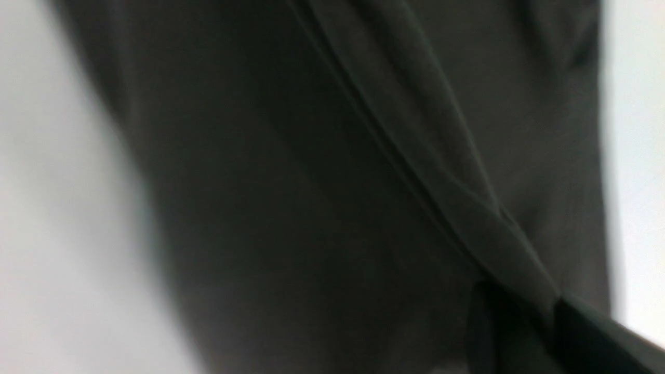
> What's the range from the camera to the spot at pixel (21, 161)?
23.0 centimeters.
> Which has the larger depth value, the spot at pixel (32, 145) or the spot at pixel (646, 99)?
The spot at pixel (646, 99).
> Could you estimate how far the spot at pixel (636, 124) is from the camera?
28.7 centimeters.
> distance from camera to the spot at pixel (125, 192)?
23.8 centimeters.
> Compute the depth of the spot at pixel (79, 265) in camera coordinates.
23.8 centimeters.
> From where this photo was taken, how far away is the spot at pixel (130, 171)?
23.6 centimeters.
